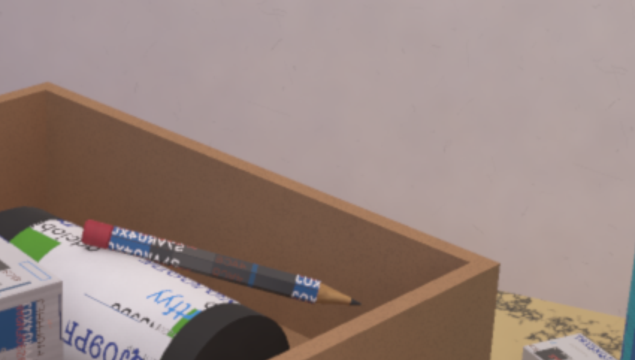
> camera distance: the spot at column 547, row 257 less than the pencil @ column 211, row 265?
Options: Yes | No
No
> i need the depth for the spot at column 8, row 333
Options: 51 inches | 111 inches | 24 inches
24 inches
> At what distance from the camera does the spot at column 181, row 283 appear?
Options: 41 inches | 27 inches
27 inches
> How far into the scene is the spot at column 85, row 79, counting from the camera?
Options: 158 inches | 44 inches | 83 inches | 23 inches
44 inches
